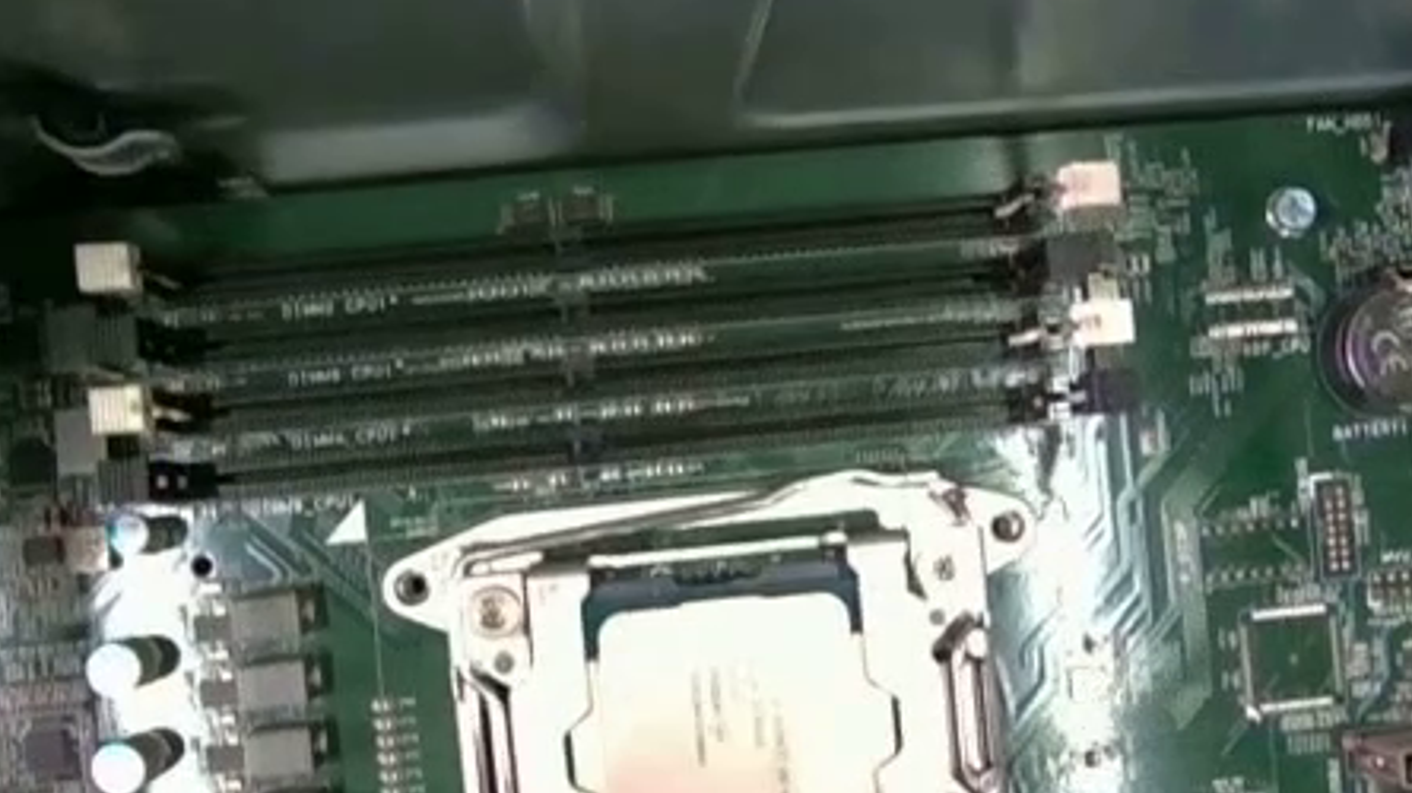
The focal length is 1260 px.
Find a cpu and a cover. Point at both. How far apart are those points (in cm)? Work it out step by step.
Cpu: at (731, 747), depth ≈ 19.1 cm
Cover: at (712, 540), depth ≈ 19.3 cm
Offset in the image plane ≈ 3.1 cm
Depth offset = 19.3 − 19.1 = 0.2 cm
Straight-line distance = √(offset in the image plane² + depth offset²) = √(3.1² + 0.2²) = 3.1 cm
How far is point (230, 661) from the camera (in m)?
0.19
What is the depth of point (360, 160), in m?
0.19
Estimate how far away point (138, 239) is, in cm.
19.3
